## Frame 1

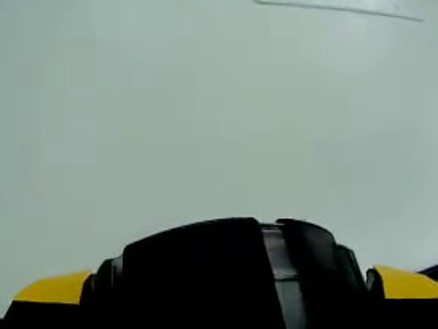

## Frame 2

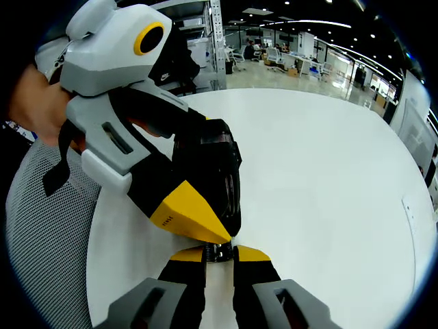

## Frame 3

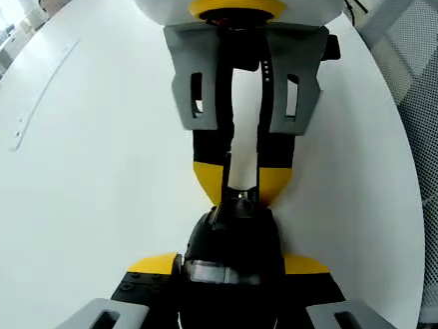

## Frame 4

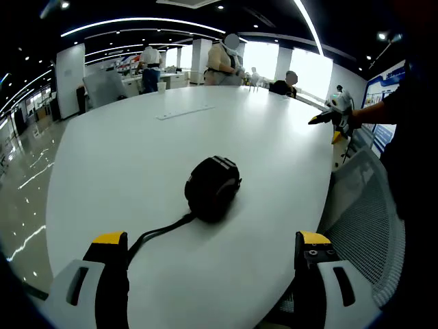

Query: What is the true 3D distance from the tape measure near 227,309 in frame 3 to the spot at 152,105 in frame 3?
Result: 0.220 meters
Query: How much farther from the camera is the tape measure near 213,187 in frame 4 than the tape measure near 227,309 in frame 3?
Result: 0.113 meters
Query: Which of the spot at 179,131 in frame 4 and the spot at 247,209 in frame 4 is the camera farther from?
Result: the spot at 179,131 in frame 4
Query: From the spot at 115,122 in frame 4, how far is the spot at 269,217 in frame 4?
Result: 0.651 meters
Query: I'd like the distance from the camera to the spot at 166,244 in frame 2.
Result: 0.131 meters
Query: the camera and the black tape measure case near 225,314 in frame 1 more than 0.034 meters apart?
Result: yes
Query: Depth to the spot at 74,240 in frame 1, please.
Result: 0.169 meters
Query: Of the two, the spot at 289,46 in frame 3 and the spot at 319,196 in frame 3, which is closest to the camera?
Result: the spot at 289,46 in frame 3
